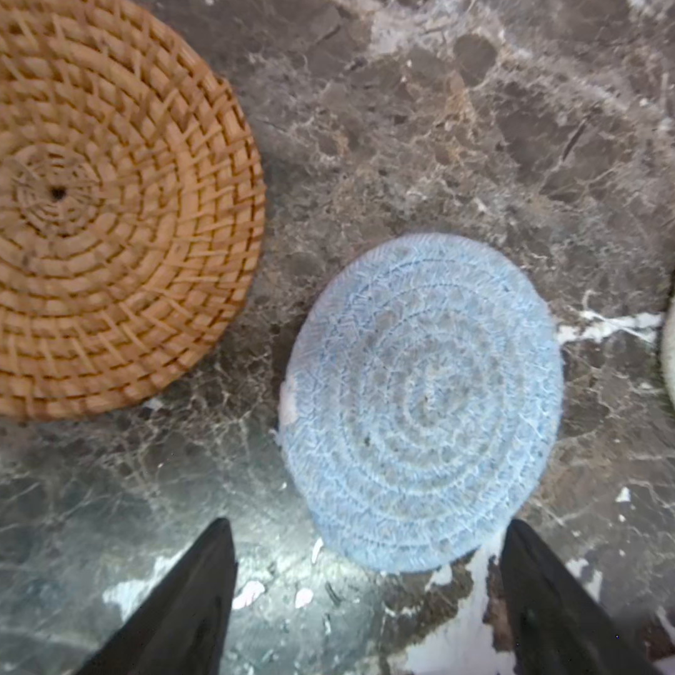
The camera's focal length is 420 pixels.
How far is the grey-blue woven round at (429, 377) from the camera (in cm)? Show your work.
Physical size: about 10.9 cm
Edge pixels: (366, 566), (475, 241)
Apparent size = sqrt((475 - 366)^2 + (566 - 241)^2) = 343 px
Distance = focal length * physical size / apparent size = 420 * 10.9 / 343 = 13.3 cm
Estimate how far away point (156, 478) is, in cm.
12.5
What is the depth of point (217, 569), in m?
0.083
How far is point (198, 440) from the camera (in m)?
0.128
